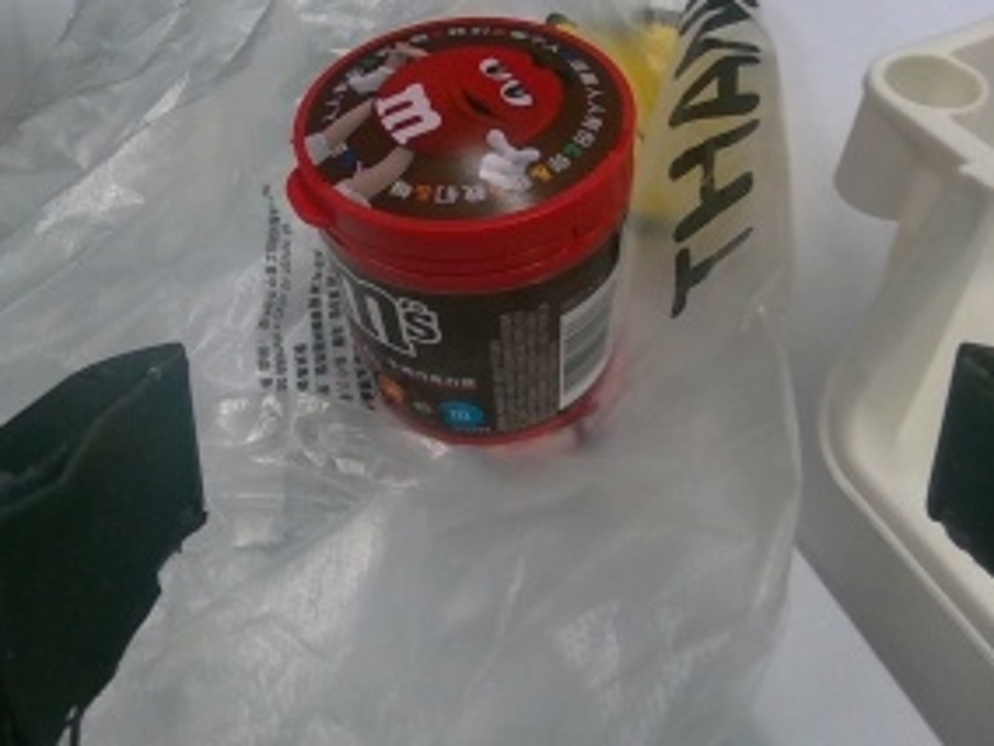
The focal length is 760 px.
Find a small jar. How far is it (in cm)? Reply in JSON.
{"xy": [467, 229], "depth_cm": 12.3}
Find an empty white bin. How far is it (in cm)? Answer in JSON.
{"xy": [925, 152], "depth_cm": 12.3}
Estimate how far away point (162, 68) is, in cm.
25.1
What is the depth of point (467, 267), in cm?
12.9
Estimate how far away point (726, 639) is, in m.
0.106
